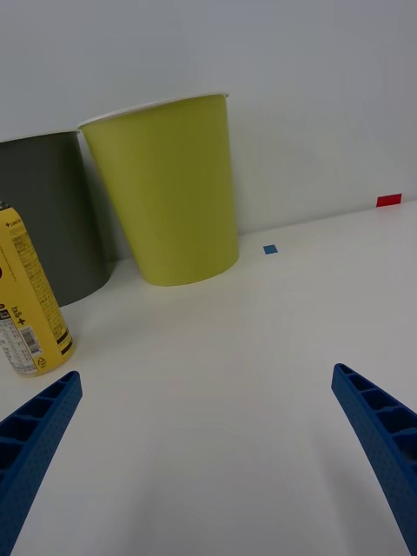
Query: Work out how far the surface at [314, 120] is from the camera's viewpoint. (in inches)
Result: About 22in.
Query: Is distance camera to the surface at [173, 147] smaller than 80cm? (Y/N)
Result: Y.
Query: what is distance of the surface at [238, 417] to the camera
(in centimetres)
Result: About 24cm.
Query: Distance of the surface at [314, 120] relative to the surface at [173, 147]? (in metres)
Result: About 0.30m.
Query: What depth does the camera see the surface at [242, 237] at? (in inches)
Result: About 24in.
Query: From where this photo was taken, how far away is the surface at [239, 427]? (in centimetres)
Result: About 24cm.
